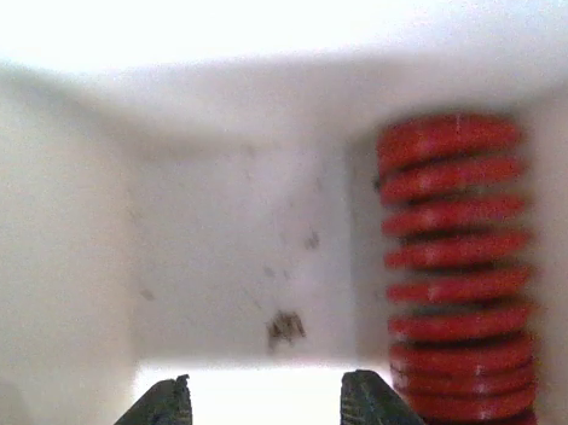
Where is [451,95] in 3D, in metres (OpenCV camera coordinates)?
(0.031, -0.022, 0.092)

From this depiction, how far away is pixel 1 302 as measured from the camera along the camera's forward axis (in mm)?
69

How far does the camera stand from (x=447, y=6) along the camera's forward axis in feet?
0.209

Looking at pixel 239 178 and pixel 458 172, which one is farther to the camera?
pixel 239 178

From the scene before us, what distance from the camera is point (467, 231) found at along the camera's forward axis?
9.9cm

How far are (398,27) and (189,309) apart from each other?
0.082 metres

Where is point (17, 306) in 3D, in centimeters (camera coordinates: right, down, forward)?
(-4.4, 1.5, 7.3)

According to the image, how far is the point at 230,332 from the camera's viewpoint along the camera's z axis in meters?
0.118

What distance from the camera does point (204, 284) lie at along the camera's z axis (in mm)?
119

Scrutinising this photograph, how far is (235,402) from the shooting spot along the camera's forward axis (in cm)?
11.7

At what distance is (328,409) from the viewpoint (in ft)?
0.390

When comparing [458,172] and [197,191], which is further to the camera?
[197,191]

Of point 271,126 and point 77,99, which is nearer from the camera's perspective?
point 77,99

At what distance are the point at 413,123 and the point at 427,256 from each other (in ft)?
0.091

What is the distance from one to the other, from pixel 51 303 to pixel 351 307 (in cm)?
7.2

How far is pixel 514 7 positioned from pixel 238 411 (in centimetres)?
10.3

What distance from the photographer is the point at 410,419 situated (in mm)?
69
